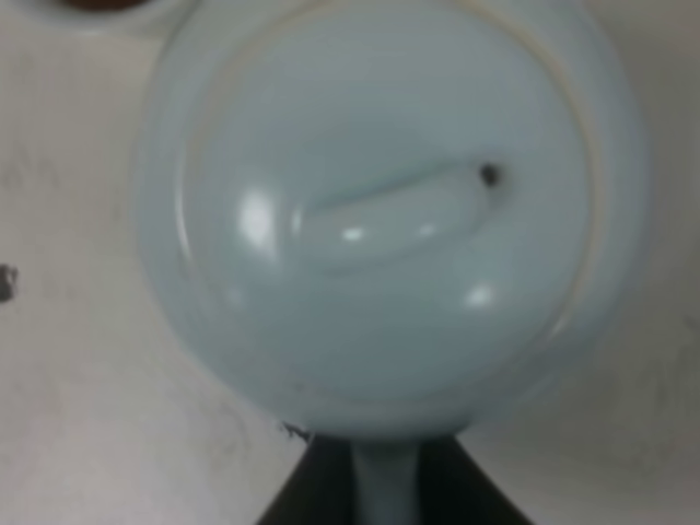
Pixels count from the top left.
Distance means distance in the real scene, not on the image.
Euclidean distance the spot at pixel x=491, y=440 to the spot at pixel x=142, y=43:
4.9 inches
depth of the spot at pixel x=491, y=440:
6.2 inches
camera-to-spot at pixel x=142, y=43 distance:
6.2 inches
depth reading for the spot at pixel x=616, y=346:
6.1 inches
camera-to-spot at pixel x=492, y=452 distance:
6.2 inches
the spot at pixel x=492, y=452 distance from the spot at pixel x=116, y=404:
3.6 inches
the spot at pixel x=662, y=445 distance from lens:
6.1 inches
